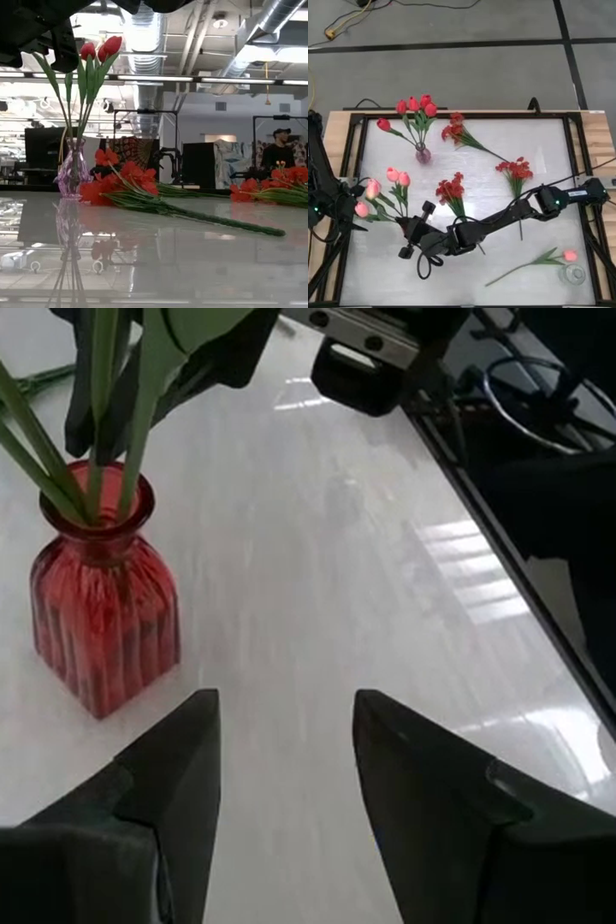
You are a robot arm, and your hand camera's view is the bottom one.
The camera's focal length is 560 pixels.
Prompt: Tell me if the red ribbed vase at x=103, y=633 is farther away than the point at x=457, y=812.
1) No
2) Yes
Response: 2

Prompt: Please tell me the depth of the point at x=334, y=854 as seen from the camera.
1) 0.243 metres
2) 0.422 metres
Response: 1

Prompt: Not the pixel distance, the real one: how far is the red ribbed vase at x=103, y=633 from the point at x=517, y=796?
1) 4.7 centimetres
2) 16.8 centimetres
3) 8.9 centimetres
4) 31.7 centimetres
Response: 2

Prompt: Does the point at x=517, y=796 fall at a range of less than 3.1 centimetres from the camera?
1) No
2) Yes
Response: 1

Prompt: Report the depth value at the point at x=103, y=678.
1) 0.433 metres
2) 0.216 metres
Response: 2

